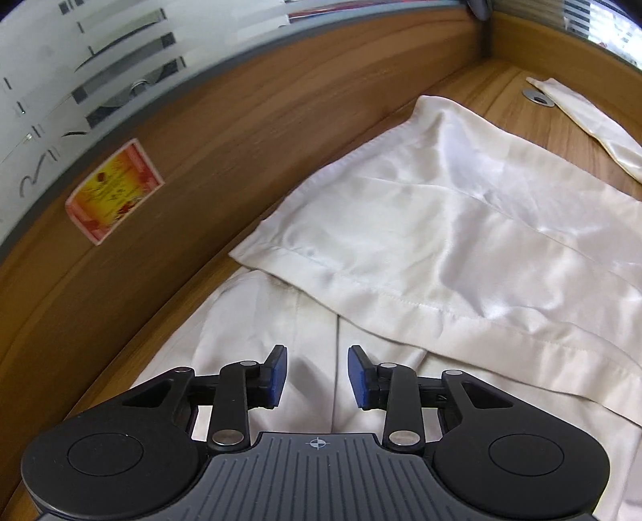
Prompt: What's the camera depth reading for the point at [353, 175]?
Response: 24.4 centimetres

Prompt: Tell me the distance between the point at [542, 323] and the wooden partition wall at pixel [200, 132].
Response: 26.5 centimetres

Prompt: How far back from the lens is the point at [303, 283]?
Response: 18.8 centimetres

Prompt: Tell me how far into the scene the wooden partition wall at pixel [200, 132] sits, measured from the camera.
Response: 19.3 centimetres

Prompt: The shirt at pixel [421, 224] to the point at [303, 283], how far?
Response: 9.1 centimetres

